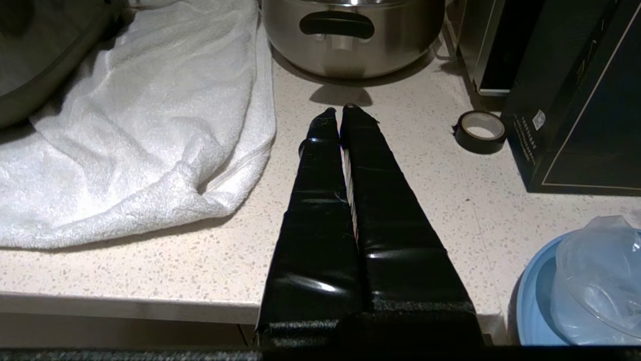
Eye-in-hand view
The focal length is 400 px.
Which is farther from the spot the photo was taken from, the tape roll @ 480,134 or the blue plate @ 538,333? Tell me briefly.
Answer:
The tape roll.
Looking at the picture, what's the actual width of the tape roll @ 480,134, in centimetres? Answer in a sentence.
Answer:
I'd put it at 5.5 cm.
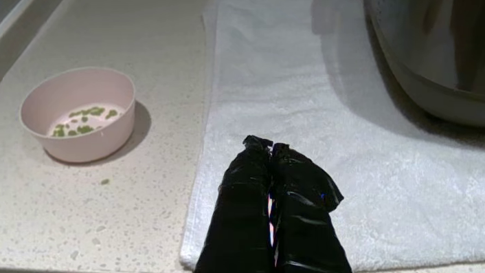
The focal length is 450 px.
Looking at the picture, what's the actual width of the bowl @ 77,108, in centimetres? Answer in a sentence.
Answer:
I'd put it at 12.0 cm.
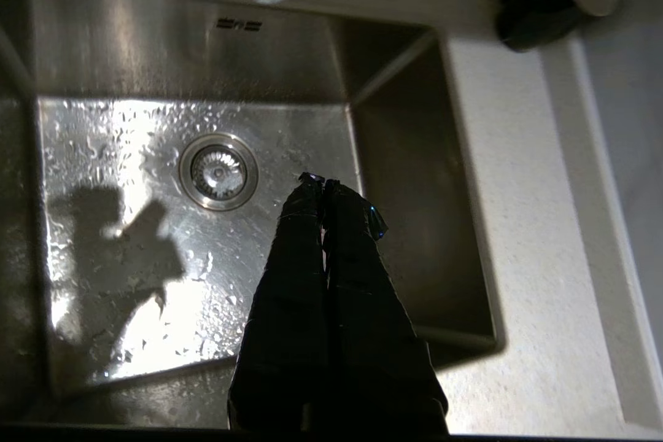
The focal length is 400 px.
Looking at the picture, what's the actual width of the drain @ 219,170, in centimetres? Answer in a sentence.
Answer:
I'd put it at 11.4 cm.
